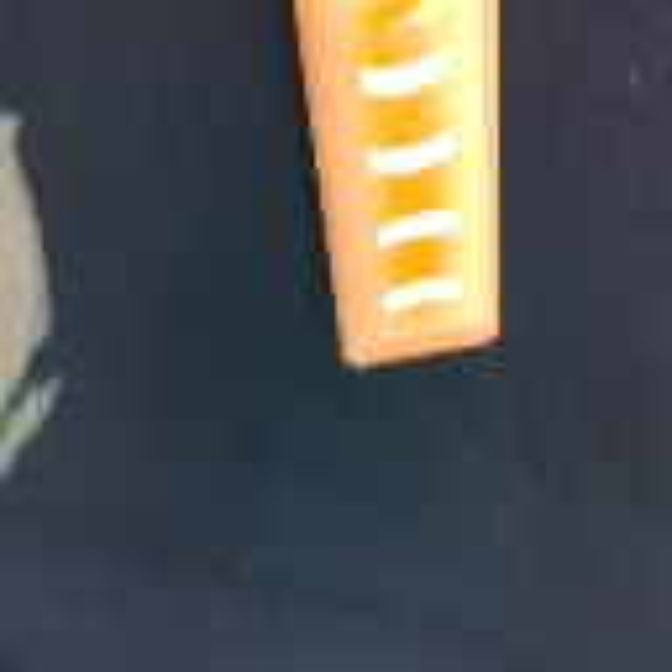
When the surface at (139, 139) and the surface at (475, 401) are compared by distance to the camera, the closer is the surface at (139, 139).
The camera sees the surface at (102, 123) at a depth of 0.168 metres.
The depth of the surface at (165, 380) exceeds that of the surface at (490, 102) by 0.053 metres.
A straight line from the surface at (149, 291) to the surface at (102, 123) would be 0.038 metres long.
From the surface at (165, 380) to the surface at (475, 401) it is 0.097 metres.
